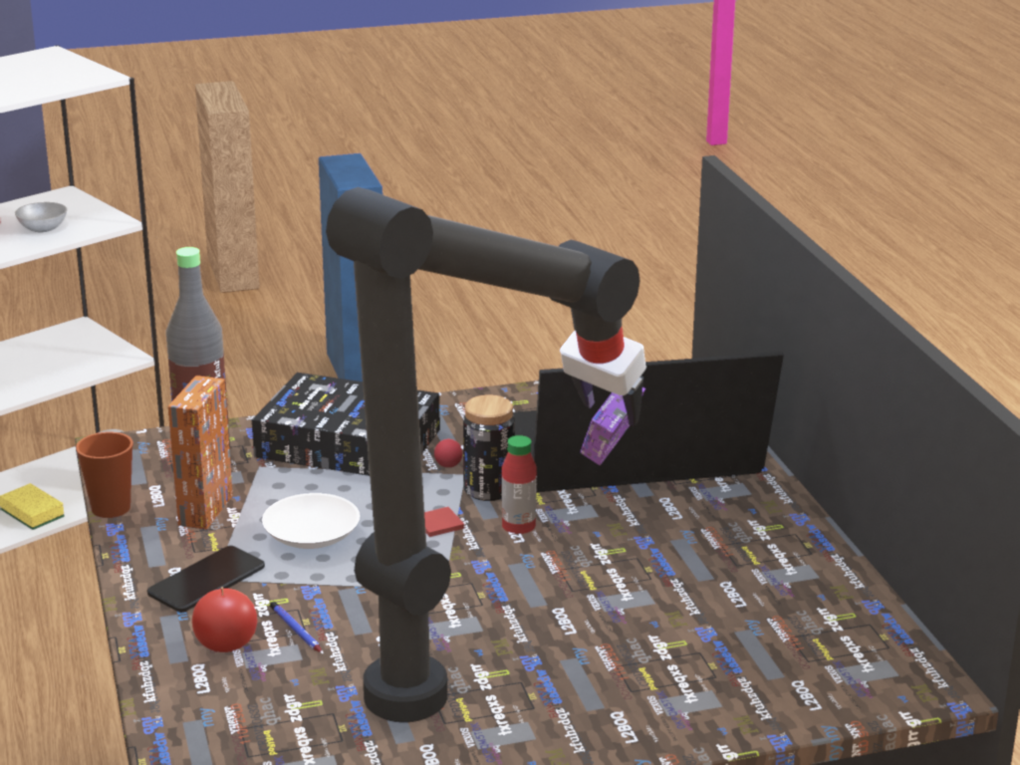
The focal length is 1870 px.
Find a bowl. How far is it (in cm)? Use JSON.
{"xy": [311, 520], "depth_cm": 245.0}
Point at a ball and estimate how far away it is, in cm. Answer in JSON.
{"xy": [448, 453], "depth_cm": 256.6}
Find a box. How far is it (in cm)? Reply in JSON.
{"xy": [606, 428], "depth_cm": 217.7}
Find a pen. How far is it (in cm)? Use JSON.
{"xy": [296, 627], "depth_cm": 222.0}
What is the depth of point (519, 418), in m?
2.70
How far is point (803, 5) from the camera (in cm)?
715.1
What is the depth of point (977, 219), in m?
5.14
